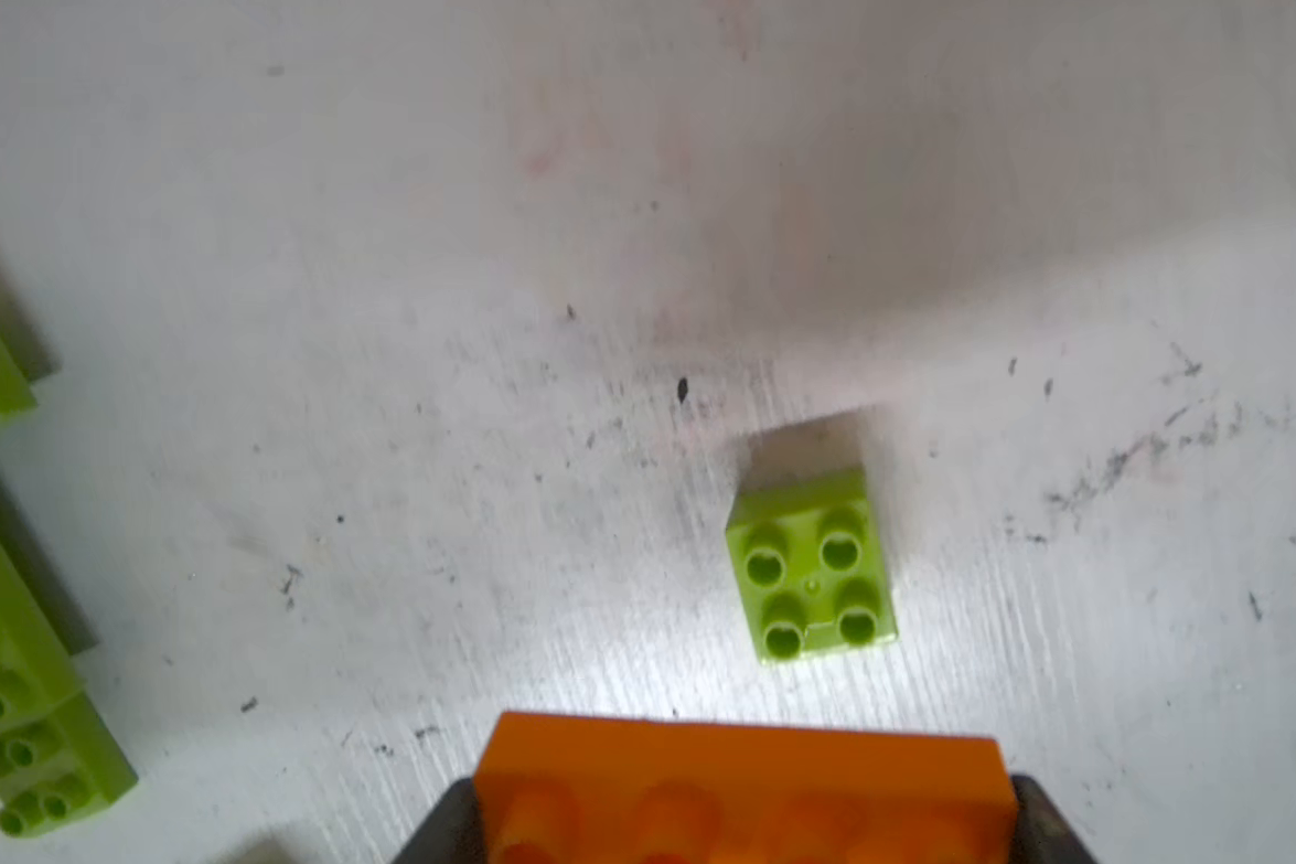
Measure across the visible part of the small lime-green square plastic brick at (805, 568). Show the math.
True size ≈ 3.1 cm
Edge pixels: (736, 583), (882, 552)
Size in pixels = √((882 - 736)² + (583 - 552)²) = 149 px
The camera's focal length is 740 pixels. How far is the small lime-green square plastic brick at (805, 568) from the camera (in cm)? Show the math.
Distance from the camera = focal length · true size / size in pixels = 740 · 3.1 / 149 = 15.4 cm
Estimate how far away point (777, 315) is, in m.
0.174
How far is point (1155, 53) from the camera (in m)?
0.157
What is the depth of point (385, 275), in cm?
17.9
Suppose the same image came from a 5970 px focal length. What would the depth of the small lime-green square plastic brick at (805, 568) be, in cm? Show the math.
Distance from the camera = focal length · true size / size in pixels = 5970 · 3.1 / 149 = 124.2 cm
